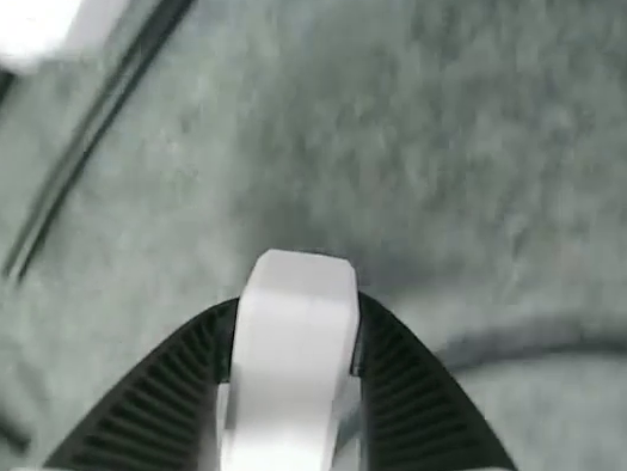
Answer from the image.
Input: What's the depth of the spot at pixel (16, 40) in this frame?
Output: Somewhere near 4.0 in.
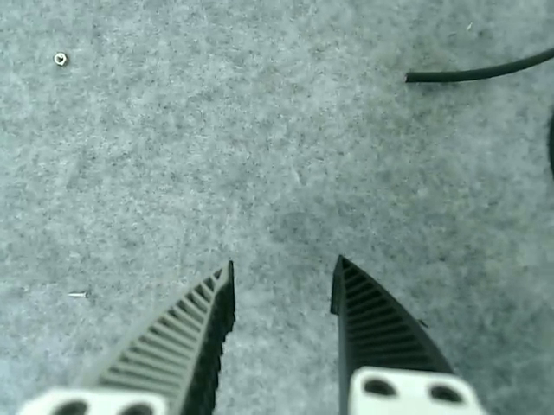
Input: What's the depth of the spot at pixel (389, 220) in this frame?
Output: Somewhere near 6.4 in.
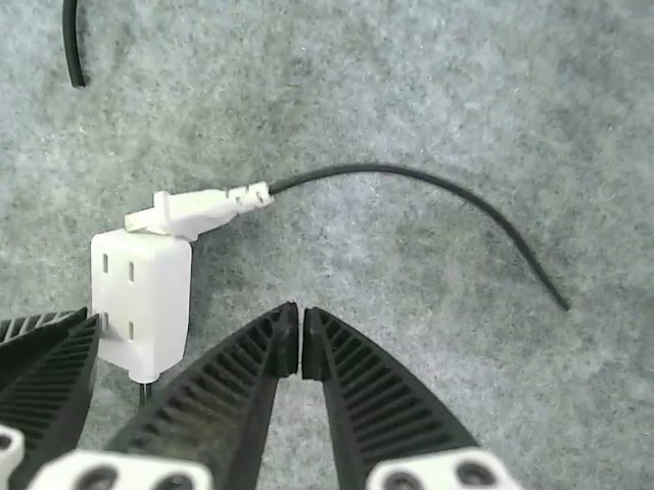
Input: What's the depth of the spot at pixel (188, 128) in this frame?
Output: Somewhere near 6.9 in.
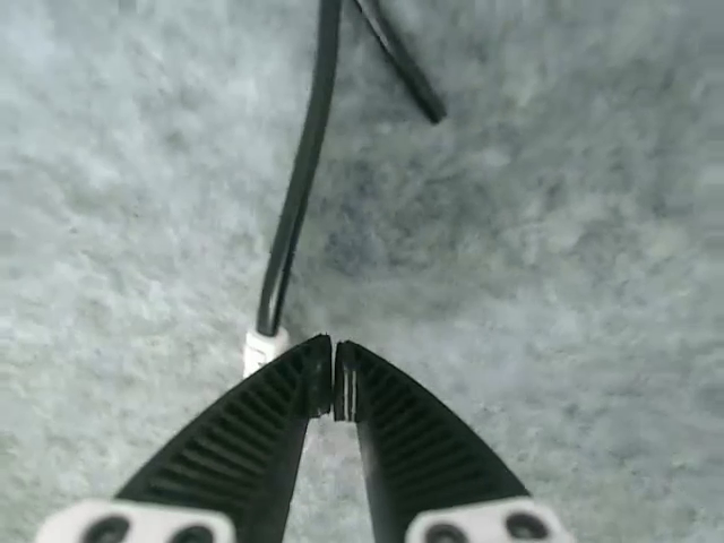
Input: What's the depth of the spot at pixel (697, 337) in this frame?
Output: Somewhere near 5.0 in.
